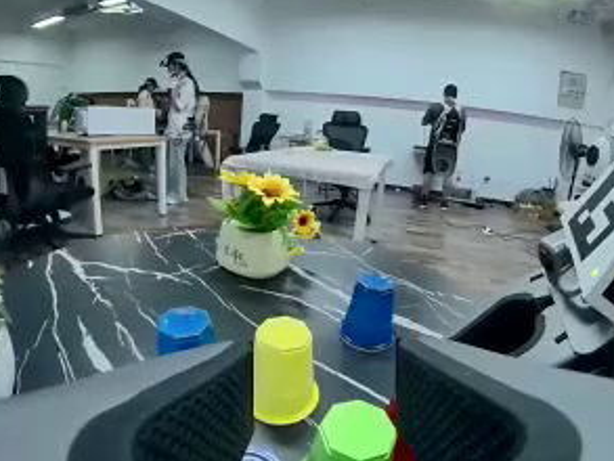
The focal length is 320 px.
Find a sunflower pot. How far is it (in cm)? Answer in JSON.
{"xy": [254, 254], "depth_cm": 49.7}
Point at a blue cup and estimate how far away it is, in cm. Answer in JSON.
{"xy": [367, 327], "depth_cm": 36.2}
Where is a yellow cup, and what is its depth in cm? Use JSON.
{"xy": [283, 346], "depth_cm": 24.7}
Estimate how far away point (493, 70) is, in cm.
426.6
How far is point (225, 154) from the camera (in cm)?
547.7
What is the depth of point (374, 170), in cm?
172.6
